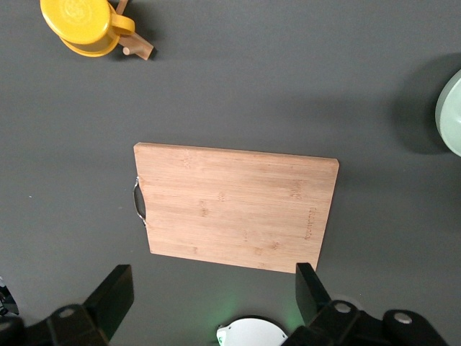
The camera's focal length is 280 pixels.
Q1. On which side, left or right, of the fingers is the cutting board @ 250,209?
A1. right

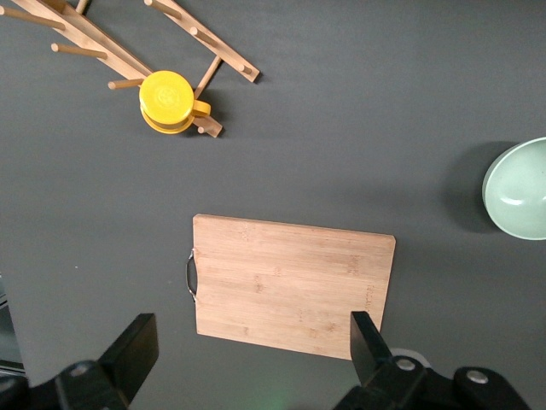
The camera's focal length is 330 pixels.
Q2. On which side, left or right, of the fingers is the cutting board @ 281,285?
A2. right

